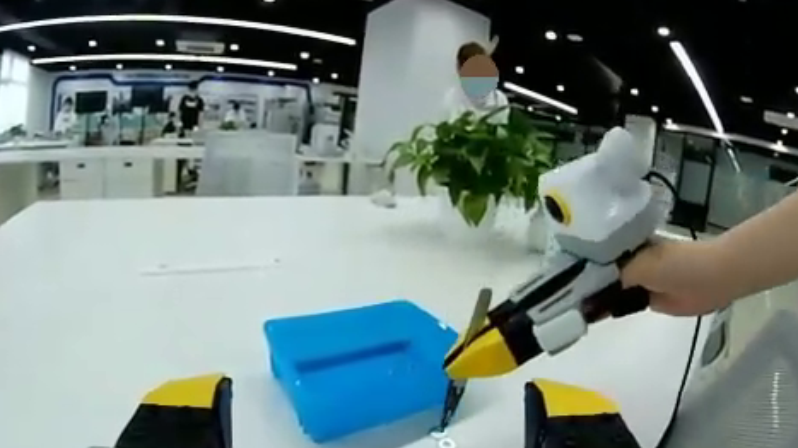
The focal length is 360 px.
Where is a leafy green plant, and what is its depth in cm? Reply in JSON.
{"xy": [482, 159], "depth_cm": 70.6}
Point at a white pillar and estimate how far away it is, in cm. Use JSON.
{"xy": [417, 31], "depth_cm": 312.4}
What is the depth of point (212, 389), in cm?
9.0
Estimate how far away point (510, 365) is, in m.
0.21
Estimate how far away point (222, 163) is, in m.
1.53
